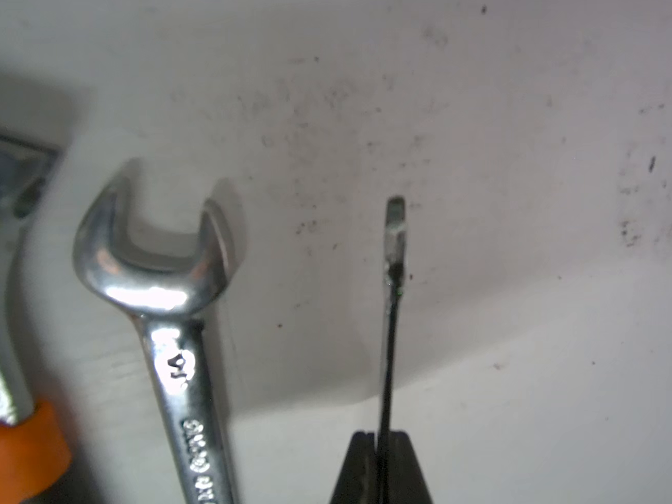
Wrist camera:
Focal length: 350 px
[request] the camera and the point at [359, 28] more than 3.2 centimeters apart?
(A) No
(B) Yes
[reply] B
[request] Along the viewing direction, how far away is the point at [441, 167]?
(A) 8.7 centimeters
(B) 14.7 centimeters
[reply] A
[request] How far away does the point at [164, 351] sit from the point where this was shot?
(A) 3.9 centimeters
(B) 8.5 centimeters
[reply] B
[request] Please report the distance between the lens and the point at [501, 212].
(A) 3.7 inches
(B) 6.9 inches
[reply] A
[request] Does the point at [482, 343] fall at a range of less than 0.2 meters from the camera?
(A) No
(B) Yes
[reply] B
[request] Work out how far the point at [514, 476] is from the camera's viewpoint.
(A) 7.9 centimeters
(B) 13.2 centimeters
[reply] B
